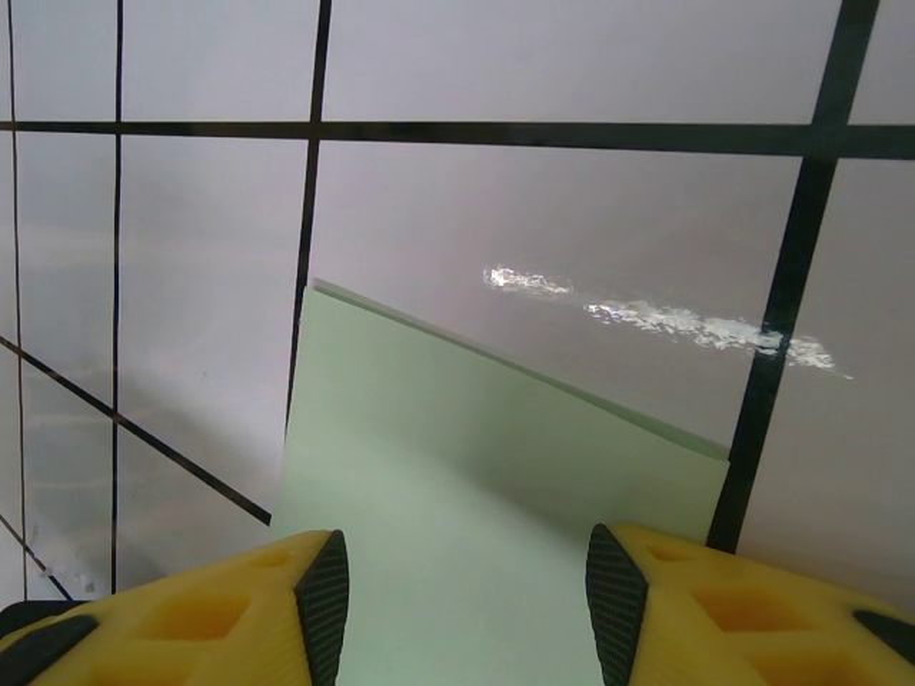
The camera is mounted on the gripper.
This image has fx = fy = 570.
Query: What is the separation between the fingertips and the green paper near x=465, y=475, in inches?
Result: 0.8in
